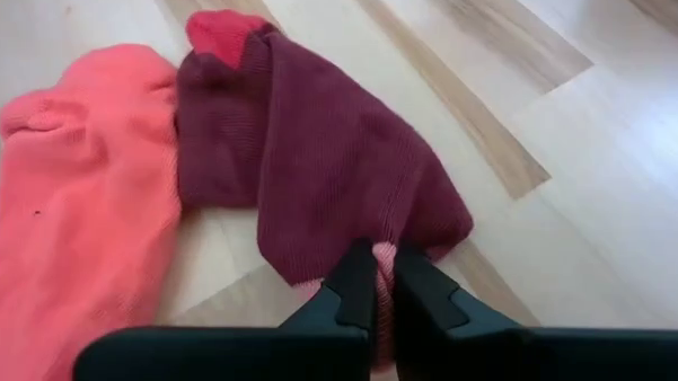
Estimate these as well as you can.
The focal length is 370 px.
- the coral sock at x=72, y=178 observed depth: 12.9 cm
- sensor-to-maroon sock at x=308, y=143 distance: 11.8 cm
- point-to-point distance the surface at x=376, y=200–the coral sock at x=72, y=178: 10.7 cm
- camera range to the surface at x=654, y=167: 11.5 cm
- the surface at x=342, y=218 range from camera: 11.1 cm
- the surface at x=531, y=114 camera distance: 12.8 cm
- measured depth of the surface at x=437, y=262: 11.3 cm
